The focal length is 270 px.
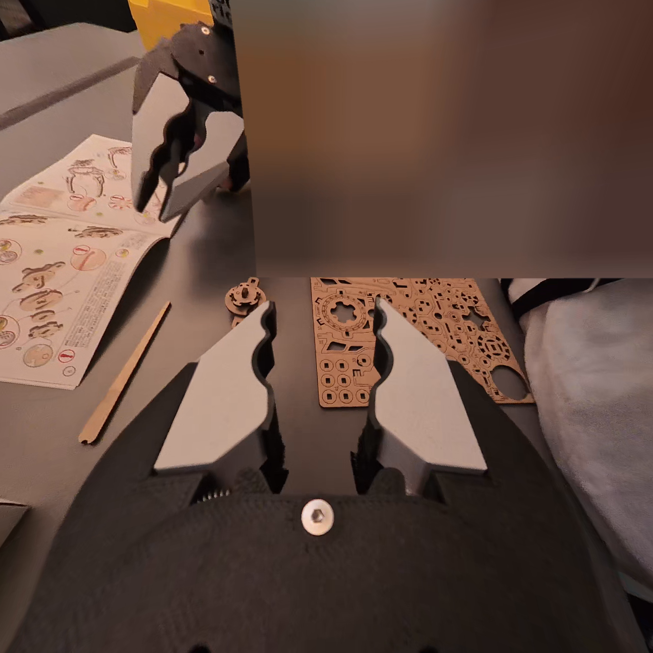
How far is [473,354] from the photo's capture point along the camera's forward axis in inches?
9.42

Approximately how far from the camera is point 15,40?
1.439 ft

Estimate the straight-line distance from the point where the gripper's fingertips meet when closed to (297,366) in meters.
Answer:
0.072

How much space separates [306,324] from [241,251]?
0.334 feet

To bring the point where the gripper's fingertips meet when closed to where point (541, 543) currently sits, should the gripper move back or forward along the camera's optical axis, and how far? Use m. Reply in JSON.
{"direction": "back", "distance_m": 0.103}

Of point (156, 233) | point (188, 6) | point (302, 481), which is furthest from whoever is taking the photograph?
point (188, 6)

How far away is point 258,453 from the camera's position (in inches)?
2.84

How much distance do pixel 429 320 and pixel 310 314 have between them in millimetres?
110

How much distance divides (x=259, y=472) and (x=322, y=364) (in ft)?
0.482

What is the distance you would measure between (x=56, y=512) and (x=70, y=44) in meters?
0.735

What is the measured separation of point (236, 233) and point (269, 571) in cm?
27.9

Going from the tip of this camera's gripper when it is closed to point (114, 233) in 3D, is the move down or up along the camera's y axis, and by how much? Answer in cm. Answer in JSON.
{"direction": "up", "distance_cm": 6.2}

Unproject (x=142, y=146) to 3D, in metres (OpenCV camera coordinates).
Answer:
(-0.125, -0.122, 0.185)

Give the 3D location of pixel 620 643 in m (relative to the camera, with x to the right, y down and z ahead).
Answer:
(0.157, 0.169, 0.146)

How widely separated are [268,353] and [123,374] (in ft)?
0.422

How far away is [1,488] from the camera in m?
0.137

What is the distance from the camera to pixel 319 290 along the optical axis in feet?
0.816

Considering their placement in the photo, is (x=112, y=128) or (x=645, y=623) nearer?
(x=645, y=623)

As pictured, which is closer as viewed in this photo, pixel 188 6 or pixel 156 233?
pixel 156 233

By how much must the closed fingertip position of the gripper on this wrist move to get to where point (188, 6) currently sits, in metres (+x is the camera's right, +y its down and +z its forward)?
(-0.230, -0.519, 0.304)

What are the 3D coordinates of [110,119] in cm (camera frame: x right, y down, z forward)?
(-27.9, -26.7, 35.5)

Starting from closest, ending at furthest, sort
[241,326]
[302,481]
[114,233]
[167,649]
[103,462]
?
[167,649] → [103,462] → [241,326] → [302,481] → [114,233]

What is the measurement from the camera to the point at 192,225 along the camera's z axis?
0.271m

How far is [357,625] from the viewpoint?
3.9 centimetres

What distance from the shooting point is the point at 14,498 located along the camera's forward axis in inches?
5.33

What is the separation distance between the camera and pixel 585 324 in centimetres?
20.2

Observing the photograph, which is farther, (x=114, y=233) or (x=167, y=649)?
(x=114, y=233)
